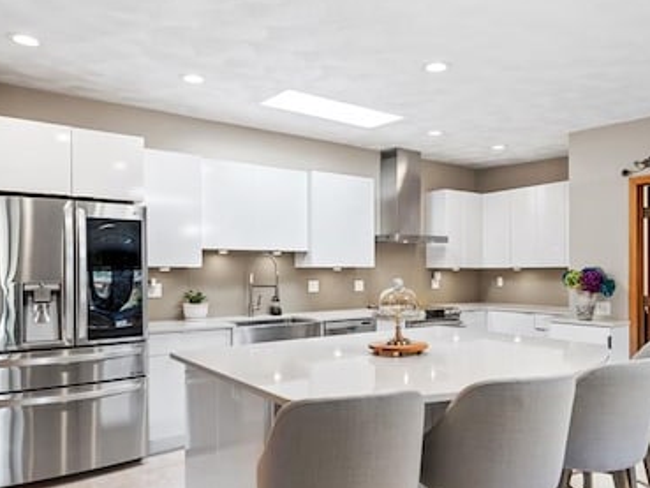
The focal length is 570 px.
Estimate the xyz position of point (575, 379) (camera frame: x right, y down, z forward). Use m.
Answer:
(0.86, 0.47, 1.90)

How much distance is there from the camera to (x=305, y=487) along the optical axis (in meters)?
1.59

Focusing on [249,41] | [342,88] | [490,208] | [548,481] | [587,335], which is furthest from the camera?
[490,208]

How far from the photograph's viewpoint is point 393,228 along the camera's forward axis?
19.2 ft

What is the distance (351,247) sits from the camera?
5.38 m

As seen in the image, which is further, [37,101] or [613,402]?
[37,101]

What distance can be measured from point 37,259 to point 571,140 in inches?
173

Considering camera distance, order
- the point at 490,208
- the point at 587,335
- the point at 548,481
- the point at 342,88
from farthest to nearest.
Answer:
1. the point at 490,208
2. the point at 587,335
3. the point at 342,88
4. the point at 548,481

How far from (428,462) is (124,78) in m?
3.11

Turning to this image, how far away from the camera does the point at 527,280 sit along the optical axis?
6.50 meters

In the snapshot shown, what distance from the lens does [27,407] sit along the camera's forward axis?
341cm

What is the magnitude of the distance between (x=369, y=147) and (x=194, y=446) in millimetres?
3869

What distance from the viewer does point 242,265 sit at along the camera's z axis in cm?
503

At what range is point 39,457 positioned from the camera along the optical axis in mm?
3417

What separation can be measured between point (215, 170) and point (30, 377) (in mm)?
2010

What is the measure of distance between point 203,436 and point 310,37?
83.1 inches

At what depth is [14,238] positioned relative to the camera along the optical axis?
3.45 m

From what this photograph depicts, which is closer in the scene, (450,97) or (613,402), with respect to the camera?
(613,402)

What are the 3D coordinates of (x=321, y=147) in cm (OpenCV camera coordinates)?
(-3, -92, 557)

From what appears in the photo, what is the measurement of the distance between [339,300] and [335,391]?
3830mm

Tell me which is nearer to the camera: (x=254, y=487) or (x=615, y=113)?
(x=254, y=487)

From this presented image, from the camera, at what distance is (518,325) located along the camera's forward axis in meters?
5.62

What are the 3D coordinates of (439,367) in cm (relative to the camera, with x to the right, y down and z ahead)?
(48, 52, 235)
